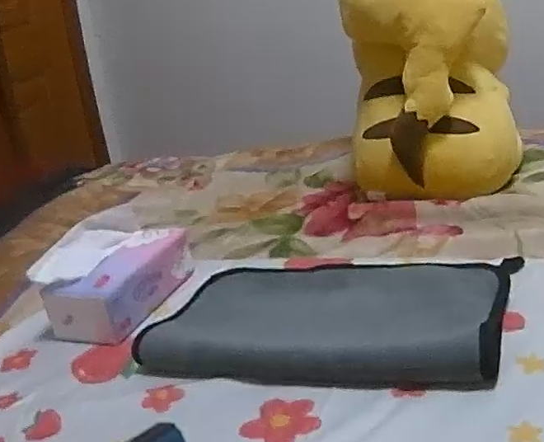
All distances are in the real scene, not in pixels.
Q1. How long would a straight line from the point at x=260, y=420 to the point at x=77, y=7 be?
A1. Looks like 198.4 centimetres.

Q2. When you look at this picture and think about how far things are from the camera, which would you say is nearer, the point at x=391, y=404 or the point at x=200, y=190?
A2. Pretty sure it's the point at x=391, y=404.

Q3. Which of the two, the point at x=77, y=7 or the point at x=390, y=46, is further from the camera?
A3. Probably the point at x=77, y=7.

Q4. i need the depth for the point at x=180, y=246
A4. Close to 66.0 centimetres.

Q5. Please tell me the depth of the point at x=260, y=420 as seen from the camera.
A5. 41.4 centimetres from the camera.

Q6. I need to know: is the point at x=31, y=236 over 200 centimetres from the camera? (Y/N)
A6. N

